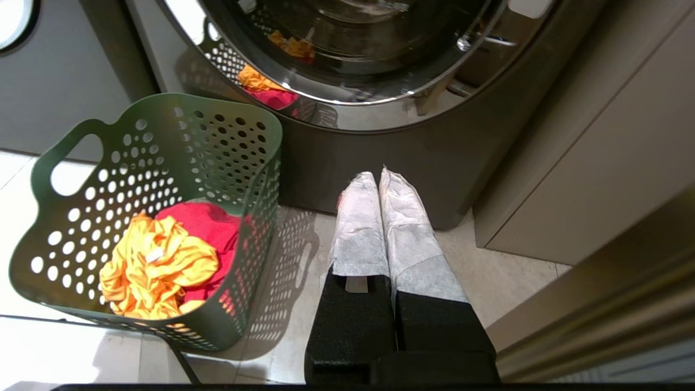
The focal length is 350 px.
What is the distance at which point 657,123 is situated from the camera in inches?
19.58

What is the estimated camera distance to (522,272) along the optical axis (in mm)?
839

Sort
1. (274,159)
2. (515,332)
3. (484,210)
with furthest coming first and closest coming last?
1. (484,210)
2. (274,159)
3. (515,332)

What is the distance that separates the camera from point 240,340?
2.224 feet

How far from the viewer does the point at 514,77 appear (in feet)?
1.657

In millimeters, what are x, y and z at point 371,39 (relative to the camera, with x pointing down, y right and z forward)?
(-228, 35, 505)

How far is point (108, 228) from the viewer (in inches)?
22.55

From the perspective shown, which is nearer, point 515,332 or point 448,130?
point 515,332

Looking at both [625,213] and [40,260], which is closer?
[40,260]

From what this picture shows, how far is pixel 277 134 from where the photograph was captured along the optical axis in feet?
2.083

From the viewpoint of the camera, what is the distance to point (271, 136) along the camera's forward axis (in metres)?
0.653

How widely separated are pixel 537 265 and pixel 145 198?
2.925ft

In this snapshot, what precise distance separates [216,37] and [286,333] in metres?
0.544

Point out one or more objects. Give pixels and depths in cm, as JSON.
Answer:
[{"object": "bright yellow soft garment", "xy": [151, 271], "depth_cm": 57.8}, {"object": "pink-red garment", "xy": [208, 225], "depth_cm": 64.3}]

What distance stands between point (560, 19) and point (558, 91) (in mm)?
145

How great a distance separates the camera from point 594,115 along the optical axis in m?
0.513

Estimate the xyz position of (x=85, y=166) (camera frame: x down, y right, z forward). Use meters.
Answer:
(-0.077, -0.671, 0.887)

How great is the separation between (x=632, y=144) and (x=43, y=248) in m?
0.867
